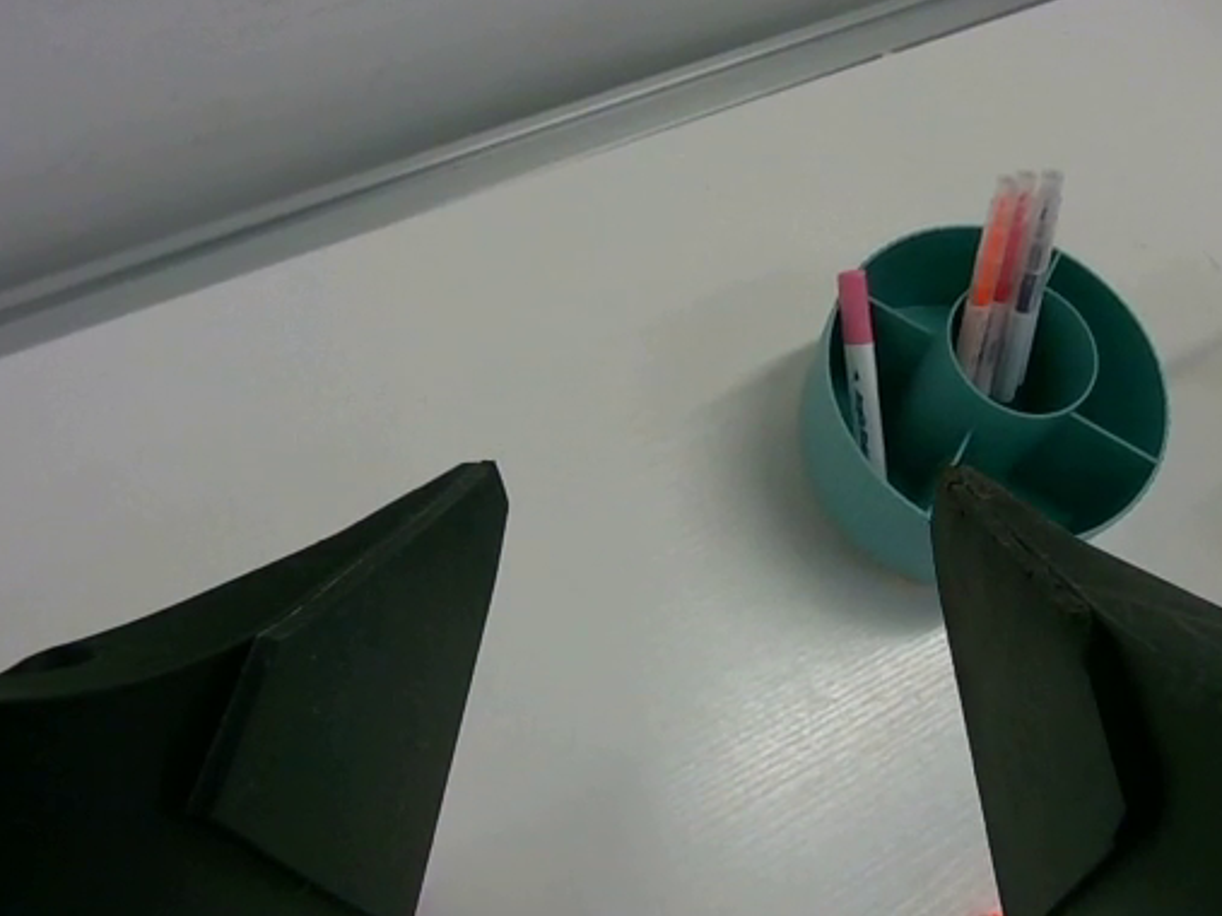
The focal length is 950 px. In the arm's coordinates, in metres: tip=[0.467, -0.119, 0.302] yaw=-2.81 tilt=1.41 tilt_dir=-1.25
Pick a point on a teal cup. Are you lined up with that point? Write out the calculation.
Teal cup: at (1076, 444)
Where the gripper would land if lowered vertically: (661, 762)
Offset right in the picture ≈ 0.169 m
Offset up in the picture ≈ 0.116 m
Picture right, in the arm's axes = (cos(yaw), sin(yaw)) = (cos(-2.81), sin(-2.81)) = (-0.946, -0.326)
Picture up, in the arm's axes = (-sin(yaw), cos(yaw)) = (0.326, -0.946)
Move = offset right × picture right + offset up × picture up = 0.169 × (-0.946, -0.326) + 0.116 × (0.326, -0.946) = (-0.122, -0.165) m
Goal = tip + move = (0.467, -0.119) + (-0.122, -0.165) = (0.345, -0.284) m
Length of the move = √((-0.122)² + (-0.165)²) = 0.205 m
Lined up (within 0.02 m)? 0.205 ≥ 0.02, so no
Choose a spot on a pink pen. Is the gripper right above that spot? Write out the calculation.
Pink pen: at (852, 283)
Where the gripper would land if lowered vertically: (661, 762)
Offset right in the picture ≈ 0.068 m
Offset up in the picture ≈ 0.167 m
Picture right, in the arm's axes = (cos(yaw), sin(yaw)) = (cos(-2.81), sin(-2.81)) = (-0.946, -0.326)
Picture up, in the arm's axes = (-sin(yaw), cos(yaw)) = (0.326, -0.946)
Move = offset right × picture right + offset up × picture up = 0.068 × (-0.946, -0.326) + 0.167 × (0.326, -0.946) = (-0.010, -0.180) m
Goal = tip + move = (0.467, -0.119) + (-0.010, -0.180) = (0.457, -0.299) m
Length of the move = √((-0.010)² + (-0.180)²) = 0.180 m
Lined up (within 0.02 m)? 0.180 ≥ 0.02, so no
